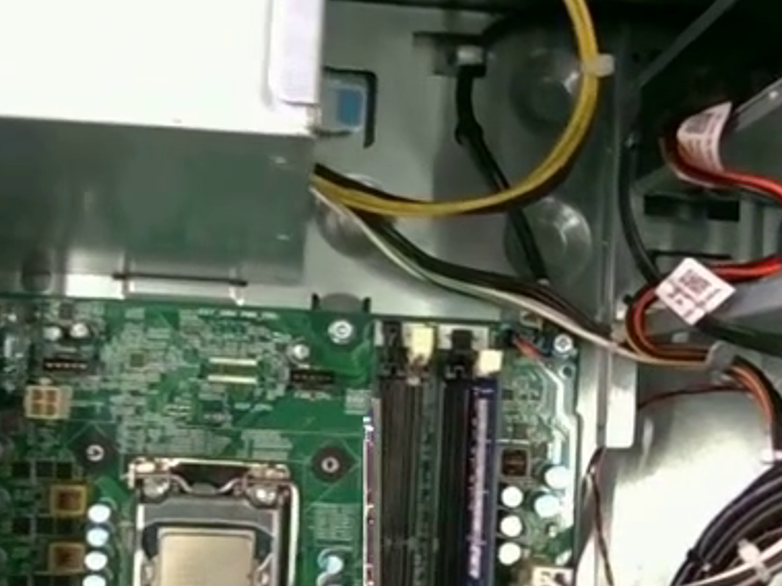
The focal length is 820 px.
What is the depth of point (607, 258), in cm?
27.8
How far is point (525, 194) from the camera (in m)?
0.227
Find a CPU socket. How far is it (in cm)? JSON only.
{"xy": [217, 523], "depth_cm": 25.8}
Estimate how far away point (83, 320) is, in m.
0.262
